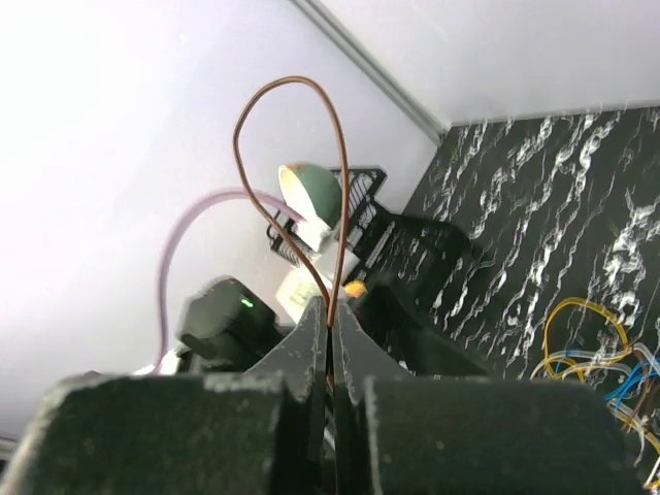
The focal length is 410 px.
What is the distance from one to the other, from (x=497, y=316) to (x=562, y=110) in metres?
0.406

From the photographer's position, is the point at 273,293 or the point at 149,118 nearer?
the point at 149,118

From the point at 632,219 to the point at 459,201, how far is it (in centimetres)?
32.6

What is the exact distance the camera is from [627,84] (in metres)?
0.607

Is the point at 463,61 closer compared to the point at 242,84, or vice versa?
the point at 463,61

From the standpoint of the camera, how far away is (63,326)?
753mm

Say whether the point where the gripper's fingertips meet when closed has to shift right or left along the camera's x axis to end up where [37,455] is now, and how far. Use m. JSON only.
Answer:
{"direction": "left", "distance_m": 0.021}

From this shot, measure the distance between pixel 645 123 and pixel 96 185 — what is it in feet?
3.008

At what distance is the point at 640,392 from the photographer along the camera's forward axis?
17.80 inches

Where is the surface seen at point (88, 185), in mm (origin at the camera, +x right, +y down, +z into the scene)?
(-444, -121, 723)

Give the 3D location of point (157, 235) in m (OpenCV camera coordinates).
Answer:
(-0.348, -0.032, 0.793)

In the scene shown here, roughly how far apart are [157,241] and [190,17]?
42.6 cm

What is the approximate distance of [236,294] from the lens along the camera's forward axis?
321mm

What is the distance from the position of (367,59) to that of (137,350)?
31.20 inches

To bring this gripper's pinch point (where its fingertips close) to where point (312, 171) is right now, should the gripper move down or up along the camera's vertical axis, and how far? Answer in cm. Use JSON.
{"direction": "up", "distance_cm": 16.1}

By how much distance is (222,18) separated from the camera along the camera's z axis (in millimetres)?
763

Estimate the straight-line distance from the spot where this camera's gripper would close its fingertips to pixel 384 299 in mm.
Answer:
202

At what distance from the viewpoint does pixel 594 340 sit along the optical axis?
1.685 feet

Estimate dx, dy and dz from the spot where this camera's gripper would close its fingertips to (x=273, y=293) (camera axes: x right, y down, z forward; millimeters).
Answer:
(-137, 76, 781)

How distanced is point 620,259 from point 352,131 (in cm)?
59.8

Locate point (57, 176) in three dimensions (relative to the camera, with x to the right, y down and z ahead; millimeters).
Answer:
(-485, -132, 700)

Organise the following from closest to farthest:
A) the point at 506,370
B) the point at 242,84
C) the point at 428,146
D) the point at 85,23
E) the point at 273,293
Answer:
1. the point at 506,370
2. the point at 85,23
3. the point at 242,84
4. the point at 273,293
5. the point at 428,146

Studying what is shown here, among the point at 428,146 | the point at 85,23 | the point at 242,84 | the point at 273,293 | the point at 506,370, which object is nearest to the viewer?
the point at 506,370

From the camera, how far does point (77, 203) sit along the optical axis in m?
0.722

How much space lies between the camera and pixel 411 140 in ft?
3.314

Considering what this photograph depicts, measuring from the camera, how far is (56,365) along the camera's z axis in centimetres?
76.1

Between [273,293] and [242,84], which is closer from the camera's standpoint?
[242,84]
